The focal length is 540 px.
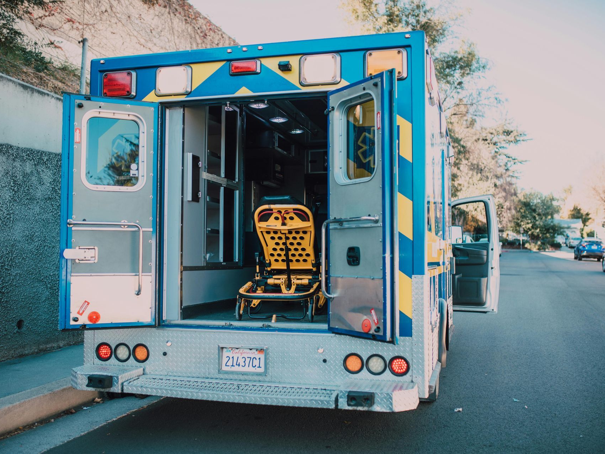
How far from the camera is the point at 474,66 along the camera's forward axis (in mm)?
20730

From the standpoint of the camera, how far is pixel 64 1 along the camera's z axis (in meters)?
11.5

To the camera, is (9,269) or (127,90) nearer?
(127,90)

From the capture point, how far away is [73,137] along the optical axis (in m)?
4.09

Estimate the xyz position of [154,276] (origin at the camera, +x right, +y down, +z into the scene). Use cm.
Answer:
(-117, 39, 424)

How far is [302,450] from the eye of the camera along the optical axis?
12.8ft

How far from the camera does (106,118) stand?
4.19 metres

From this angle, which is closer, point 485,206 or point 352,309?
point 352,309

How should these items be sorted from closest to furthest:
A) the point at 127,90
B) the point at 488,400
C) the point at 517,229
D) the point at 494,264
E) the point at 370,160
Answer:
the point at 370,160 < the point at 127,90 < the point at 488,400 < the point at 494,264 < the point at 517,229

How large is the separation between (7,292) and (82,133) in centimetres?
282

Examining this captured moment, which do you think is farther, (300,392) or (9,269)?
(9,269)

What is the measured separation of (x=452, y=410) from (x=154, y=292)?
9.51 feet

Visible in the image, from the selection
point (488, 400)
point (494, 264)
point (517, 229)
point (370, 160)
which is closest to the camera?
point (370, 160)

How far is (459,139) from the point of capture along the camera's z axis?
21182 millimetres

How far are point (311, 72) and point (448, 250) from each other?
278cm

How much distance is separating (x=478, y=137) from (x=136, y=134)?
73.2 ft

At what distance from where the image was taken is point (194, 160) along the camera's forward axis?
4827 millimetres

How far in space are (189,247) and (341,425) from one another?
6.68 feet

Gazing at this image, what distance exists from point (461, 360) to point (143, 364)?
4358 millimetres

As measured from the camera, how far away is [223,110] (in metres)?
5.42

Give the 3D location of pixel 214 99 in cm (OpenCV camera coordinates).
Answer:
(-69, -100, 422)

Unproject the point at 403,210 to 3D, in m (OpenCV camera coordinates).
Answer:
(0.70, -0.11, 3.70)

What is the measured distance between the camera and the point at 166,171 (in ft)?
14.4
